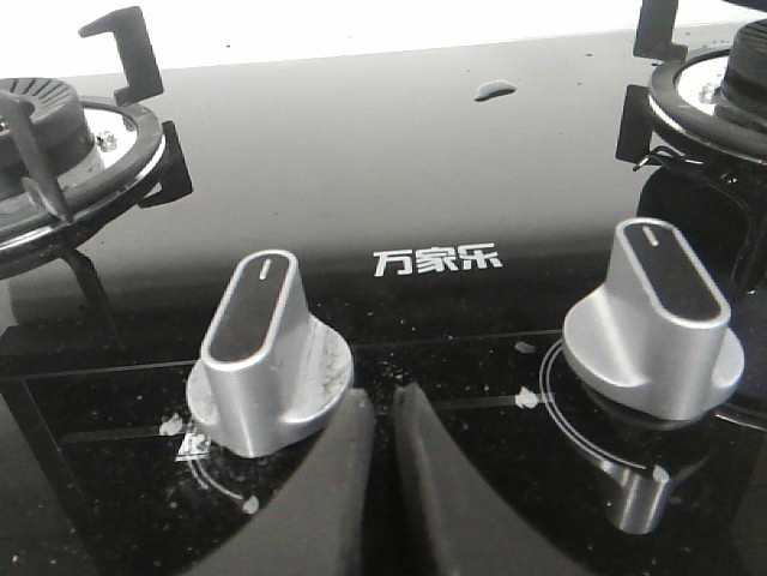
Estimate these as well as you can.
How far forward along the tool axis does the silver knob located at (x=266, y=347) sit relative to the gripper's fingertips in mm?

Roughly 25 mm.

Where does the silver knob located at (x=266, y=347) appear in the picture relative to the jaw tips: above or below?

Above.

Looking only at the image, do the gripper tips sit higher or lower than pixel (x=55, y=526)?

Higher.

